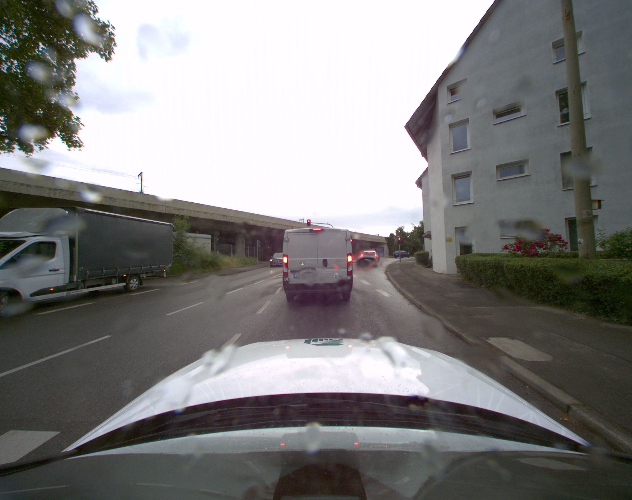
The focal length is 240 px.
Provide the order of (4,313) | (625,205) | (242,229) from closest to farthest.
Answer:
1. (4,313)
2. (625,205)
3. (242,229)

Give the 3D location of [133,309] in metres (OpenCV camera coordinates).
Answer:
(-5.39, 1.75, 6.82)

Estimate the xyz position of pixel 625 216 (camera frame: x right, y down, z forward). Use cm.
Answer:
(1140, -119, 883)

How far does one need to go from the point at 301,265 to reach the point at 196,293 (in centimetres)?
501

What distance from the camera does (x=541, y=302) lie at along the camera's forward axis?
5.76 metres

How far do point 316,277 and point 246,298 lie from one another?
116 inches

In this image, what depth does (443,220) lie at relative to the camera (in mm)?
12724

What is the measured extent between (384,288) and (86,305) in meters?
10.2

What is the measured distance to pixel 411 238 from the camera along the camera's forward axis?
261ft

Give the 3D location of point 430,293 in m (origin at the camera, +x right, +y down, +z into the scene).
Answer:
(3.51, 1.41, 7.52)

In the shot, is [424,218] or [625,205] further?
[424,218]

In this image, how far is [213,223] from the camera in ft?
109

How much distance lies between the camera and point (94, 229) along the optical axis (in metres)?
8.58

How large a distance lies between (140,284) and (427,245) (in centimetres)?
2524

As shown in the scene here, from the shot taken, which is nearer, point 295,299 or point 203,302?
point 295,299

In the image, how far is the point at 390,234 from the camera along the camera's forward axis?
74.5 metres

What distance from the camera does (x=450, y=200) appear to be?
12.3 m

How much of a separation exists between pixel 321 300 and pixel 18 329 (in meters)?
8.54

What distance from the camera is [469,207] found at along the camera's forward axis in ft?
38.7

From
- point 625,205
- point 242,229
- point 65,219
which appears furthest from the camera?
point 242,229

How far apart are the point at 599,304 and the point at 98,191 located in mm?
32263

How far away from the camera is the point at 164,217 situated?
28644mm

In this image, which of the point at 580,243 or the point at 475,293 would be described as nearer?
the point at 580,243
